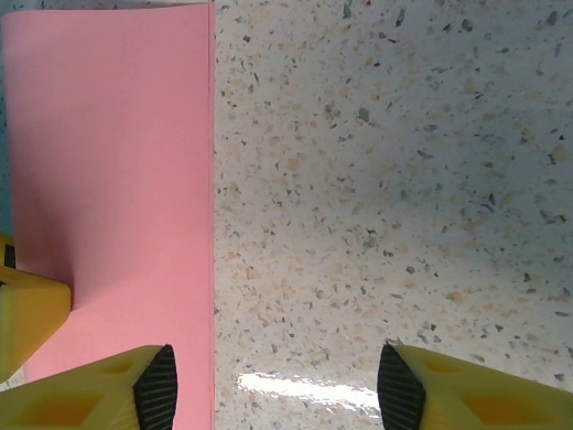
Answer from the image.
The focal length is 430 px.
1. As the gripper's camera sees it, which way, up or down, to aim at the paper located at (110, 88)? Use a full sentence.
In the gripper's camera frame, the direction toward the paper is up.
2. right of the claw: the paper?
No.
